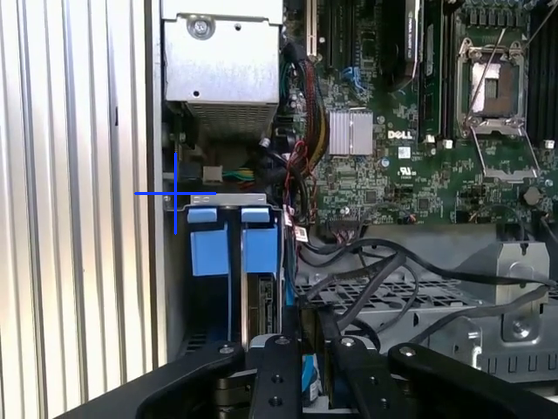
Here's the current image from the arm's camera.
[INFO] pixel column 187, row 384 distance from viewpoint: 9.2 centimetres
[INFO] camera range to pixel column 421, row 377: 9.6 centimetres
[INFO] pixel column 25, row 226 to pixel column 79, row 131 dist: 10.5 centimetres
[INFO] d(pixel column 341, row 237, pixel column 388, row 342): 11.0 centimetres
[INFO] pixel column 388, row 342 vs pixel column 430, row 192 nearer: pixel column 388, row 342
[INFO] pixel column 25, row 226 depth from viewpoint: 33.0 centimetres
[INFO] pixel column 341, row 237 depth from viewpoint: 35.0 centimetres
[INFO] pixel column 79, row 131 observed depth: 33.4 centimetres
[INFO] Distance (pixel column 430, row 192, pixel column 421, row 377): 30.5 centimetres
